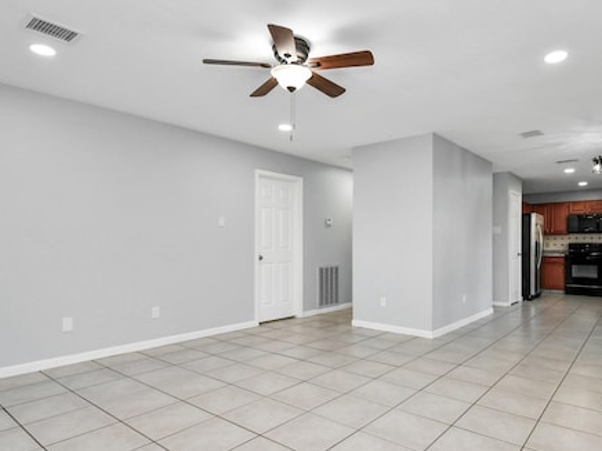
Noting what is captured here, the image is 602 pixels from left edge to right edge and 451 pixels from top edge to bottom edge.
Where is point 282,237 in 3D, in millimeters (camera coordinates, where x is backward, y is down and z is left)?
(-6254, 205, 260)

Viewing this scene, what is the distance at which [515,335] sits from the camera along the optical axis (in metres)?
4.75

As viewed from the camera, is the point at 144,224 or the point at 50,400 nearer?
the point at 50,400

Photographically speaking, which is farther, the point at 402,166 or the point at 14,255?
the point at 402,166

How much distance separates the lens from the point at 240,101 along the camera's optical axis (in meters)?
4.09

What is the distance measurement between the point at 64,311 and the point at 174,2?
3.09 m

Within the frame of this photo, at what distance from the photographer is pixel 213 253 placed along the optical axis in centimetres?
530

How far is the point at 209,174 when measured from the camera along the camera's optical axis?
209 inches

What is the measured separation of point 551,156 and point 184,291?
5784 millimetres

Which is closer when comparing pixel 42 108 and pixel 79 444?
pixel 79 444

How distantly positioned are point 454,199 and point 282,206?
260 centimetres

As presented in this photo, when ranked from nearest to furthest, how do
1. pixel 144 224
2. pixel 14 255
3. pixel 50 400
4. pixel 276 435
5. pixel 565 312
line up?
pixel 276 435 → pixel 50 400 → pixel 14 255 → pixel 144 224 → pixel 565 312

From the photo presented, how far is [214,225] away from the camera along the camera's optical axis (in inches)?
210

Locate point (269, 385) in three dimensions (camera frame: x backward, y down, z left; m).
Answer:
(-3.30, 1.35, 0.25)

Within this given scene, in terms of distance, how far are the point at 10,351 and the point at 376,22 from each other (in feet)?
13.4

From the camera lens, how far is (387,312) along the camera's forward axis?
5.23 meters

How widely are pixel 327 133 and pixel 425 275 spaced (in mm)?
2182

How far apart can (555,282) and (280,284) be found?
733cm

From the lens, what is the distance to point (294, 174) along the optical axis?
20.9 ft

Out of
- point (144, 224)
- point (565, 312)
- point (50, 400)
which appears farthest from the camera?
point (565, 312)

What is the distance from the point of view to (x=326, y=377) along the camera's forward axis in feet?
11.3

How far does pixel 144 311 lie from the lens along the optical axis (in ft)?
15.3

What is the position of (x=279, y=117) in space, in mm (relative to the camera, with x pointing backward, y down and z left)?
(-4544, -1190, 212)
